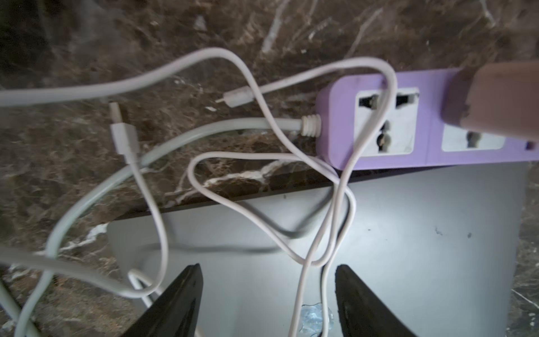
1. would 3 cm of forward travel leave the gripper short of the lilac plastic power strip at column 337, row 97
yep
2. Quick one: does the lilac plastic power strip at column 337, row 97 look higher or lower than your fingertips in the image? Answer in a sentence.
In the image, the lilac plastic power strip at column 337, row 97 appears higher than the fingertips.
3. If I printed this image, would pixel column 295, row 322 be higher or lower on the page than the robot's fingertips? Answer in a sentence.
Pixel column 295, row 322 is lower in the image.
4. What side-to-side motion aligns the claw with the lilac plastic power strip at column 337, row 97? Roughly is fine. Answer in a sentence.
The lateral shift required before the jaws line up with the lilac plastic power strip at column 337, row 97 is 4 cm to the right.
